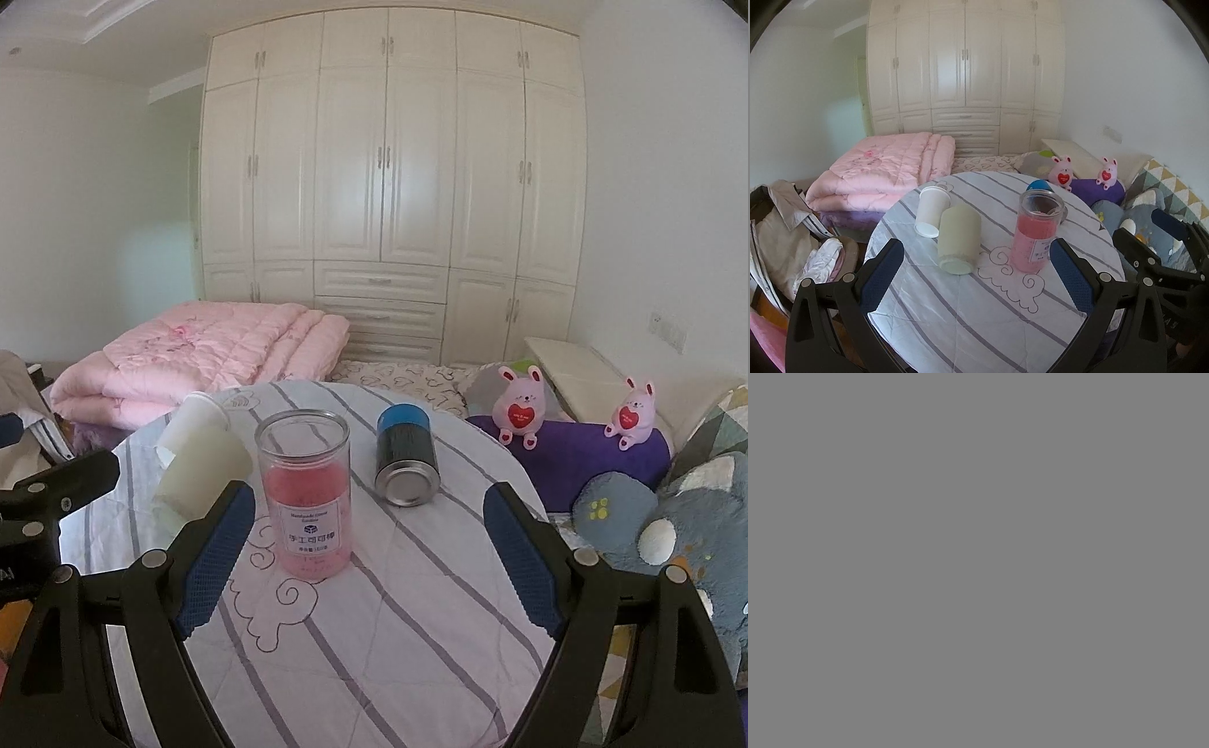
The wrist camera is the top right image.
Q: Estimate depth: the white paper cup located at (932, 211).
a: 0.225 metres
b: 0.333 metres
A: b
Q: Estimate depth: the pale green cup located at (959, 240).
a: 0.265 metres
b: 0.463 metres
A: a
Q: Estimate depth: the pink quilt located at (885, 172).
a: 6.265 metres
b: 0.898 metres
c: 3.279 metres
d: 1.716 metres
A: b
Q: Estimate depth: pixel (1099, 88).
a: 0.767 metres
b: 0.542 metres
c: 1.085 metres
A: c
